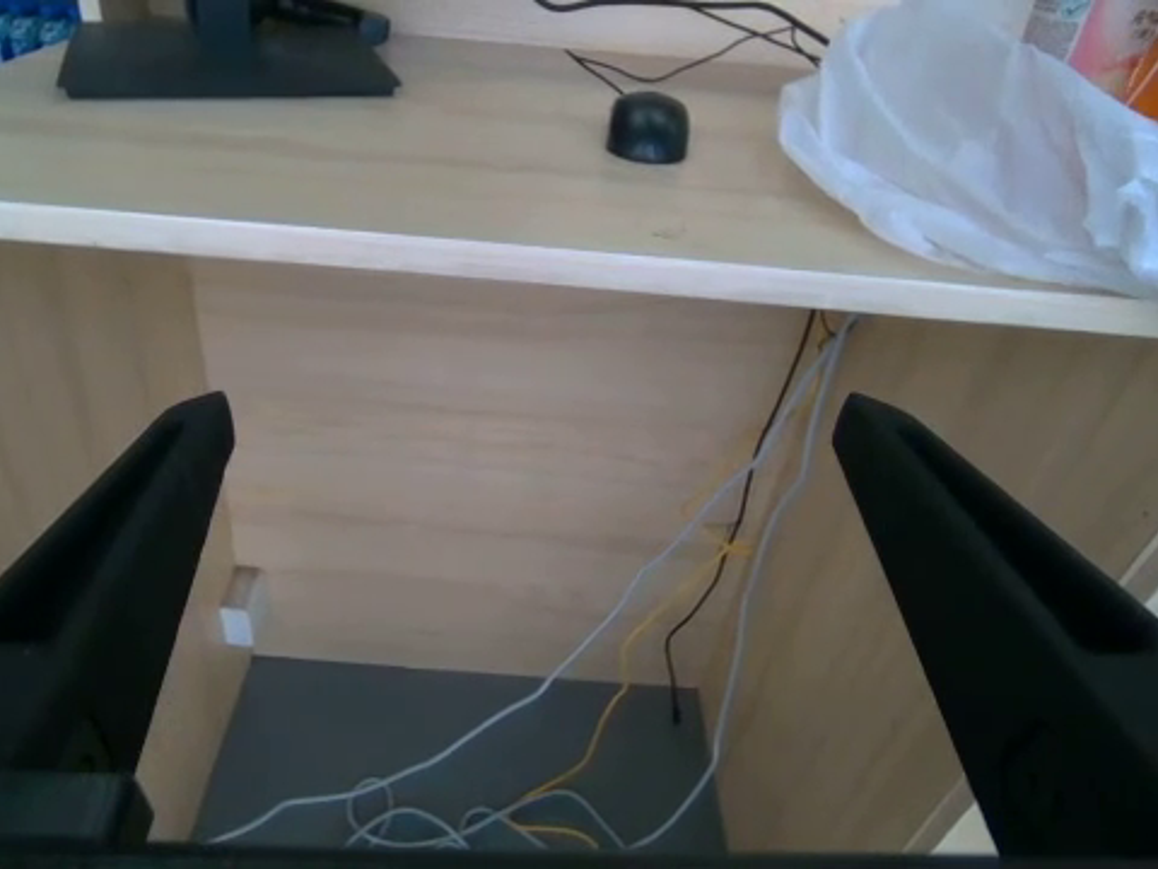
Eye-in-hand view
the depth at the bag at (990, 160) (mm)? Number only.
370
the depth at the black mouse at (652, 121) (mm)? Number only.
499
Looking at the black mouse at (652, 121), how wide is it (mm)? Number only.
50
